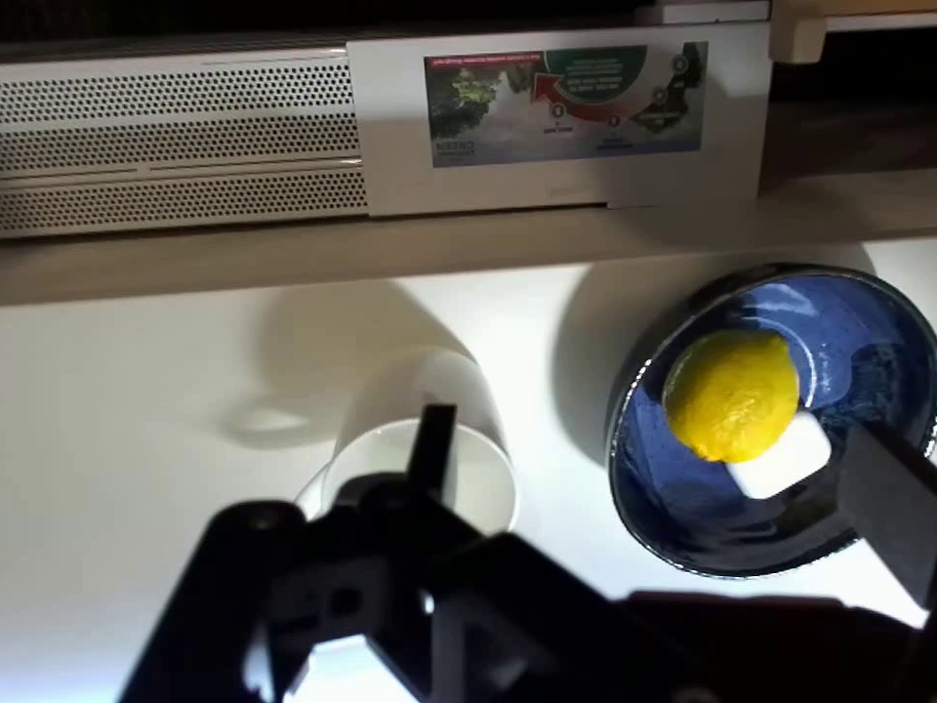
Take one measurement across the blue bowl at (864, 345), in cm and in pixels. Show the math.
Real size ~ 19.3 cm
Opposite edges: (650, 551), (884, 283)
Size in the image = sqrt((884 - 650)**2 + (551 - 283)**2) = 356 px
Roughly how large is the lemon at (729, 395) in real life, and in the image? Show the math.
Real size ~ 6.9 cm
Opposite edges: (664, 395), (797, 395)
Size in the image = 797 - 664 = 133 px
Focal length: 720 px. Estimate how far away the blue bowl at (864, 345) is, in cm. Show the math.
Distance from the camera = focal length * real size / size in the image = 720 * 19.3 / 356 = 39.0 cm
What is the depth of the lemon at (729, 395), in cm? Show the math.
Distance from the camera = focal length * real size / size in the image = 720 * 6.9 / 133 = 37.4 cm
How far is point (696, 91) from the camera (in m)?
0.526
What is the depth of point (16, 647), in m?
0.476
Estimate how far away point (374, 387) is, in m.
0.373
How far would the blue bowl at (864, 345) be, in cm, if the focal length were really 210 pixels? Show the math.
Distance from the camera = focal length * real size / size in the image = 210 * 19.3 / 356 = 11.4 cm
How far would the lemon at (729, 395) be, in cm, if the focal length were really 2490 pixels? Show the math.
Distance from the camera = focal length * real size / size in the image = 2490 * 6.9 / 133 = 129.2 cm
